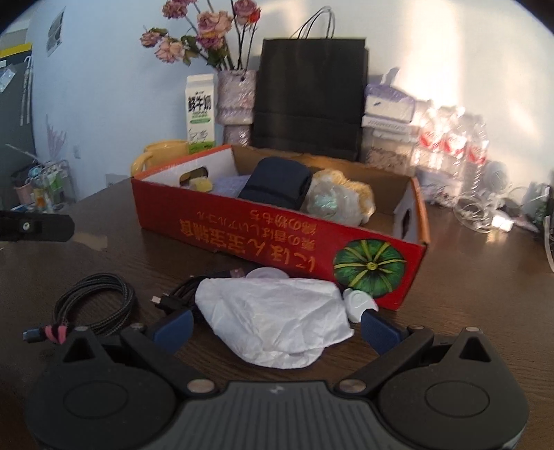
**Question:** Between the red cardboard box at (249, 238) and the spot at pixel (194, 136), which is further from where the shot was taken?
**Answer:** The spot at pixel (194, 136).

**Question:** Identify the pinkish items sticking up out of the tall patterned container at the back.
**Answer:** They are flowers, standing in a vase.

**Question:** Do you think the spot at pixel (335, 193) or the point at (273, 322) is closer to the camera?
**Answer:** The point at (273, 322).

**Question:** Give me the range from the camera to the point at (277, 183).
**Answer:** 0.284 m.

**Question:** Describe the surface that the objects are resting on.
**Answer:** They are resting on a dark brown tabletop.

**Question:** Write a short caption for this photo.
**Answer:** Cluttered table with an open box

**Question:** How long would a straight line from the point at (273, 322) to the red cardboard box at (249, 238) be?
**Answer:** 0.090 m.

